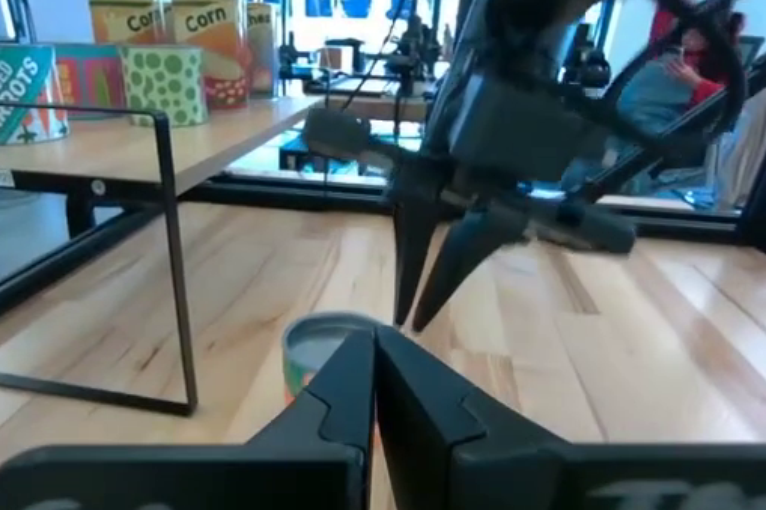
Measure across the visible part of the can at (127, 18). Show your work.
Actual size ≈ 6.6 cm
Edges: (92, 18), (163, 18)
Size in pixels = 163 - 92 = 71 px
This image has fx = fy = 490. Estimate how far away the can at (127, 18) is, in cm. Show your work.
Distance = focal length × actual size / size in pixels = 490 × 6.6 / 71 = 45.5 cm
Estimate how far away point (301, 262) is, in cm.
51.4
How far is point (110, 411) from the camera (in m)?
0.305
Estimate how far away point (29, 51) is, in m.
0.306
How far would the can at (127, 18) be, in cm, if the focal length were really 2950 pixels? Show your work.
Distance = focal length × actual size / size in pixels = 2950 × 6.6 / 71 = 274.2 cm
